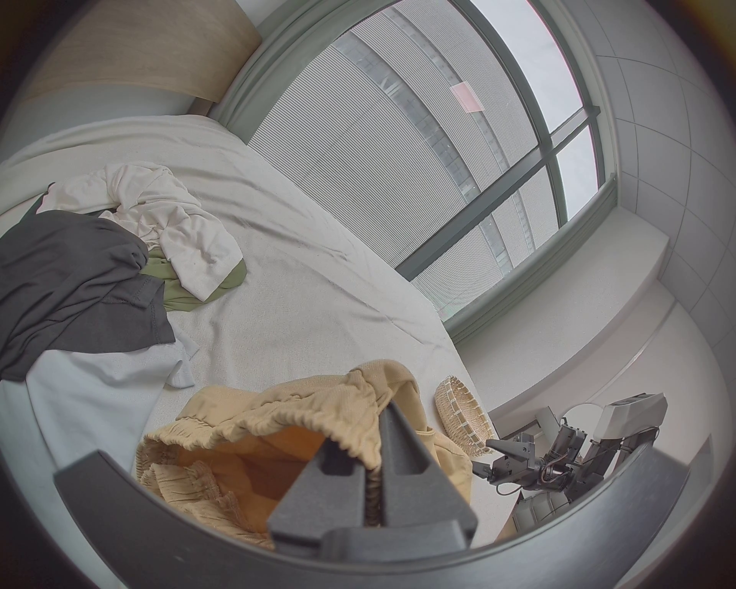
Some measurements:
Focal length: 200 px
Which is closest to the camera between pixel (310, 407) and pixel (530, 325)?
Pixel (310, 407)
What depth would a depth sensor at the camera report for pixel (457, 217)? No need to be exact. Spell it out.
Four feet
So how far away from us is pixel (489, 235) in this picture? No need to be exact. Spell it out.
Four feet
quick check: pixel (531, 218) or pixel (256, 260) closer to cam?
Pixel (256, 260)
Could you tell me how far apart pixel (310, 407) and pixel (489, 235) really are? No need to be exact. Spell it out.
Six feet
